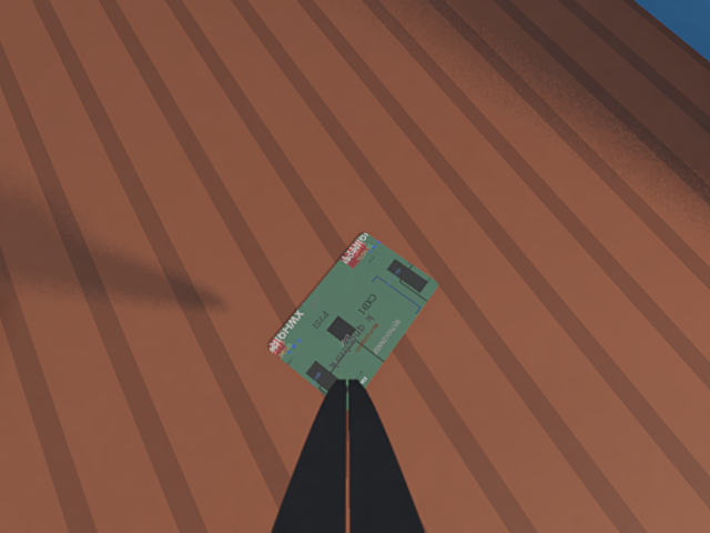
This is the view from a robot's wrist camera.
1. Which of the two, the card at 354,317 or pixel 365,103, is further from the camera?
I'd go with pixel 365,103.
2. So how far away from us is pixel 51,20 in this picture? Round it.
I'd estimate 29 cm.
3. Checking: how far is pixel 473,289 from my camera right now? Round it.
22 cm.
